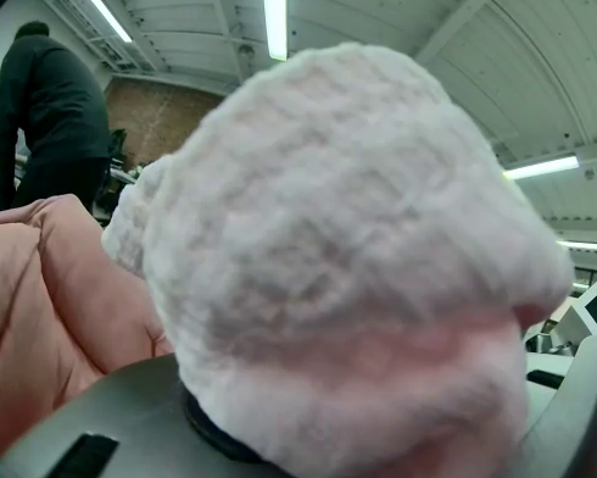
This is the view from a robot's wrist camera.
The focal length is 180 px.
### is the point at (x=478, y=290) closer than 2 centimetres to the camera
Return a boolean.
false

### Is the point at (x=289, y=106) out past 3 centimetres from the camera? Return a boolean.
true

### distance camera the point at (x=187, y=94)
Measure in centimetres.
approximately 253.0 centimetres

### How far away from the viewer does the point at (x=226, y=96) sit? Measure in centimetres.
approximately 250.9 centimetres

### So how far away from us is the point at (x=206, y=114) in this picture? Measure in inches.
approximately 101.1 inches

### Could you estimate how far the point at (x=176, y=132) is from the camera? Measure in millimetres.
approximately 2561 millimetres

